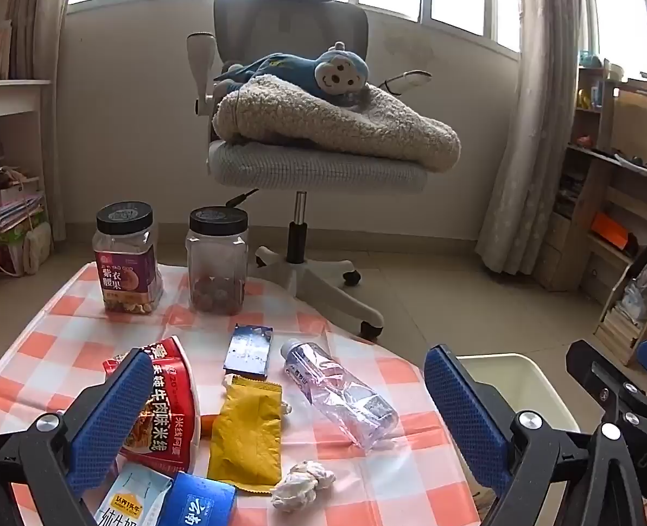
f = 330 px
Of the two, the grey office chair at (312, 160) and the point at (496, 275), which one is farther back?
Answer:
the point at (496, 275)
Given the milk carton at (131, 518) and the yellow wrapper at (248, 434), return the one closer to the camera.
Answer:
the milk carton
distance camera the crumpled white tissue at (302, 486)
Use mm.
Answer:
250 mm
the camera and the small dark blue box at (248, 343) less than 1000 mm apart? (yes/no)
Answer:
yes
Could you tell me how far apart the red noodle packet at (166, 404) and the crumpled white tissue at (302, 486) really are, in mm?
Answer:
144 mm
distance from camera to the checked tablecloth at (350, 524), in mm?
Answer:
249 mm
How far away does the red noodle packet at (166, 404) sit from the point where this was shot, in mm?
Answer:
261 mm
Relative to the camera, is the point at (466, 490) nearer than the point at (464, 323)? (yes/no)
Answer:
yes
